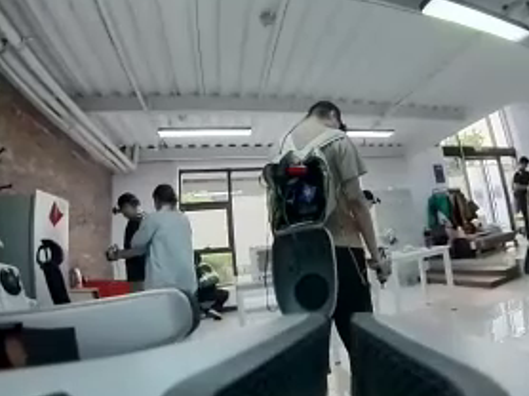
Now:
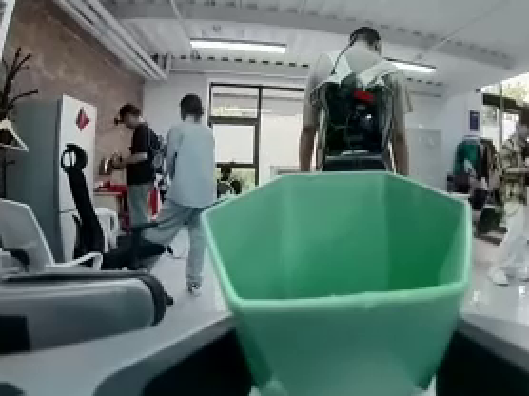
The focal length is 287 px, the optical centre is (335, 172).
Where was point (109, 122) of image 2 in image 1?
[79, 217]
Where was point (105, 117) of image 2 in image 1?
[75, 211]
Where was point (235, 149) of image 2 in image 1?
[208, 234]
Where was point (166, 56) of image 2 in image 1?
[134, 147]
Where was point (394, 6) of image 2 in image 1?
[347, 81]
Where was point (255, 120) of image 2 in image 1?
[227, 203]
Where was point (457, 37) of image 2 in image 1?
[409, 99]
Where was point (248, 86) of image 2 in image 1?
[216, 170]
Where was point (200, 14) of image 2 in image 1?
[166, 104]
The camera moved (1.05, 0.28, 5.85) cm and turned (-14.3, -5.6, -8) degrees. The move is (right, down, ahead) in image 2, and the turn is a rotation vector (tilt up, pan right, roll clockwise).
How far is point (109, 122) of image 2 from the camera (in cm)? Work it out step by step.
In image 1: (79, 217)
Lens distortion: too large to triangulate
Estimated depth ≈ 337.7 cm
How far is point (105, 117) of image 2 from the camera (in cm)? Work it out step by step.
In image 1: (75, 211)
Lens distortion: too large to triangulate
Estimated depth ≈ 327.4 cm
